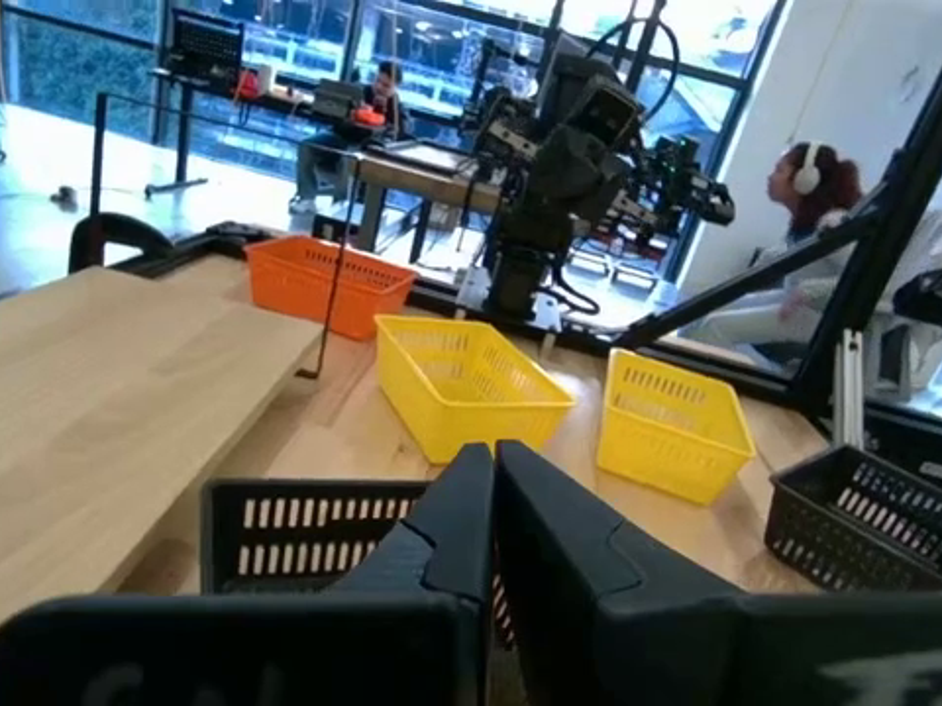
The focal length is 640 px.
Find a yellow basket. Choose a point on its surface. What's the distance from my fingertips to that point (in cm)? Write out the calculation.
Where the fingertips would meet: at (490, 470), depth: about 11.0 cm
Yellow basket: at (446, 359), depth: about 57.2 cm
Forward = object depth - fingertip depth = 57.2 - 11.0 = 46.2 cm
Right of the fingertips: about 0.3 cm
Down from the fingertips: about -1.8 cm
Straight-line distance = sqrt(forward^2 + right^2 + down^2) = sqrt(46.2^2 + 0.3^2 + (-1.8)^2) = 46.2 cm
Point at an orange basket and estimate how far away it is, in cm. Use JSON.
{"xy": [283, 293], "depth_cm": 63.4}
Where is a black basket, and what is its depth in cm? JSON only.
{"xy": [893, 548], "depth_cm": 39.8}
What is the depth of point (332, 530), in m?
0.317
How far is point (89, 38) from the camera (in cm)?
432.6
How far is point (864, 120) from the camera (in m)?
2.504
